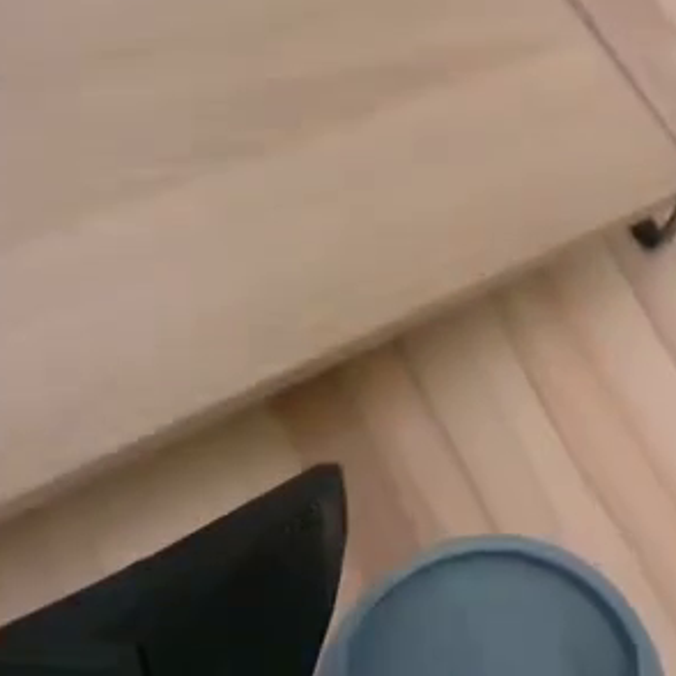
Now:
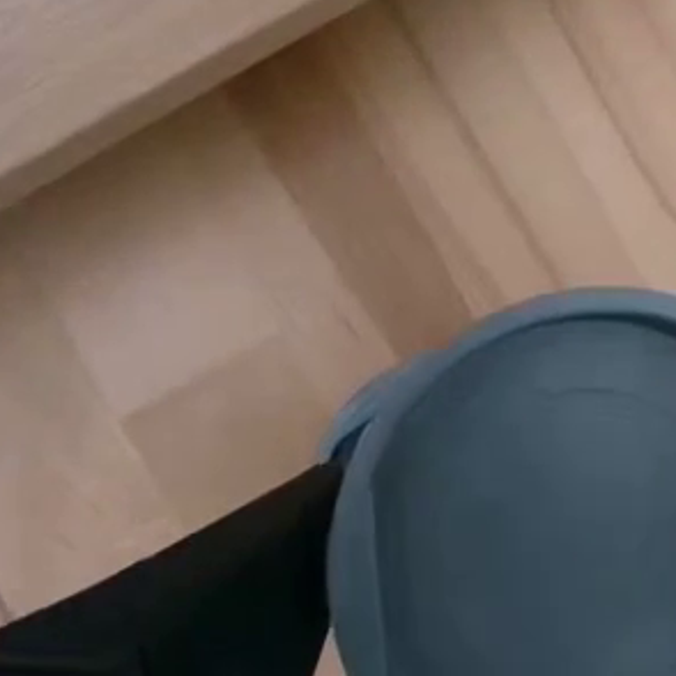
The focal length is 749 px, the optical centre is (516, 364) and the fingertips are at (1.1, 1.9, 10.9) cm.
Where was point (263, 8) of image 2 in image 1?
[312, 356]
